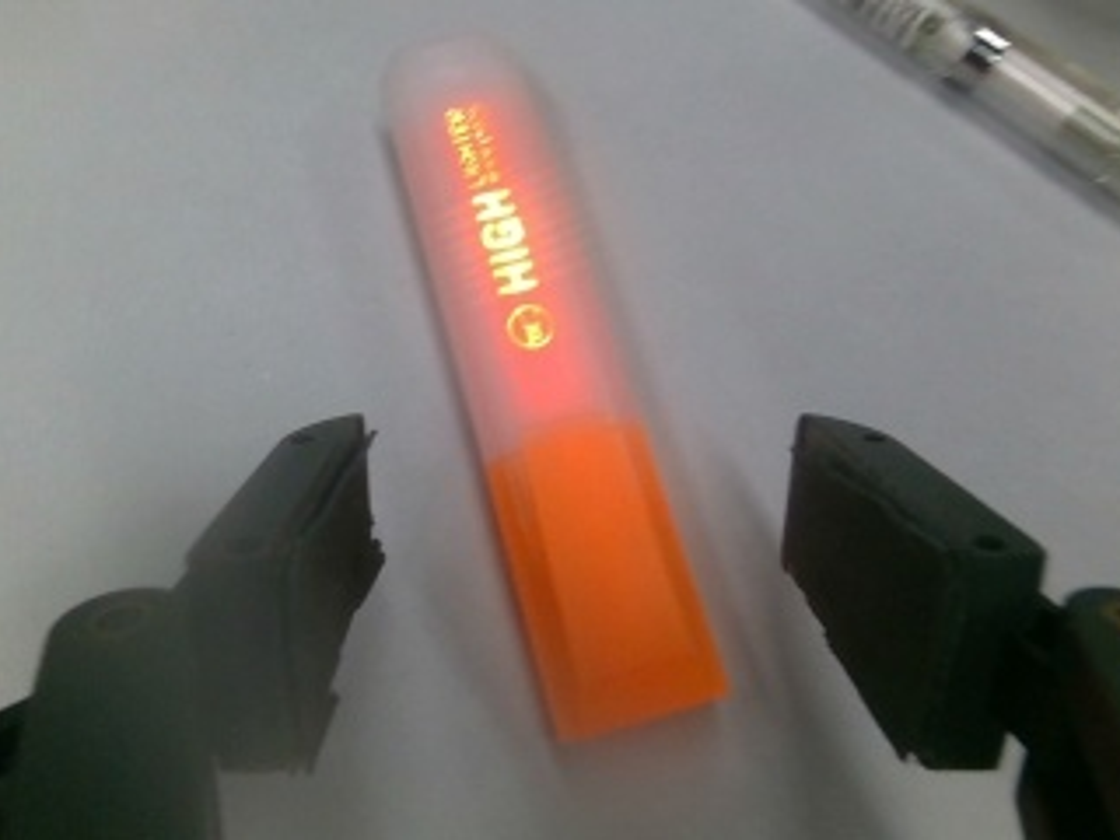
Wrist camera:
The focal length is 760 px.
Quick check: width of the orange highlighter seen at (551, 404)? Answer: 25 millimeters.
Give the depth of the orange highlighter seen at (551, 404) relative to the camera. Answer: 111 millimeters.
